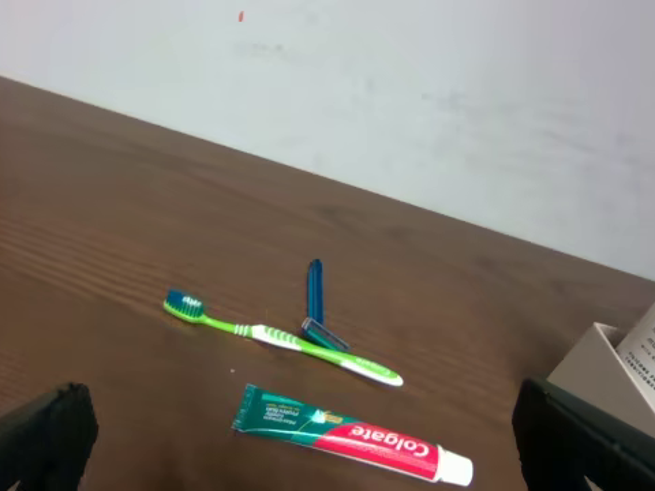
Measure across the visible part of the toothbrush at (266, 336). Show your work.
Real size ≈ 18.4 cm
Edge pixels: (166, 300), (399, 385)
Size in the image = sqrt((399 - 166)^2 + (385 - 300)^2) = 248 px
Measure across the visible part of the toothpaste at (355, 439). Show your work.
Real size ≈ 2.1 cm
Edge pixels: (350, 457), (361, 422)
Size in the image = sqrt((361 - 350)^2 + (457 - 422)^2) = 37 px
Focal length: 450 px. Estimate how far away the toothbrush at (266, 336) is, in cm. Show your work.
Depth = focal length * real size / size in the image = 450 * 18.4 / 248 = 33.4 cm
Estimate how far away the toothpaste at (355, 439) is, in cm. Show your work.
Depth = focal length * real size / size in the image = 450 * 2.1 / 37 = 25.5 cm
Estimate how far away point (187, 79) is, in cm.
58.6
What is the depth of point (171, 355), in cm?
30.0
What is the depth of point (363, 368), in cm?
32.5
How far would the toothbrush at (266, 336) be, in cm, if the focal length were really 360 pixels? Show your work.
Depth = focal length * real size / size in the image = 360 * 18.4 / 248 = 26.7 cm
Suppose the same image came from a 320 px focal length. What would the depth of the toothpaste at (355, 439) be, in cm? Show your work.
Depth = focal length * real size / size in the image = 320 * 2.1 / 37 = 18.2 cm
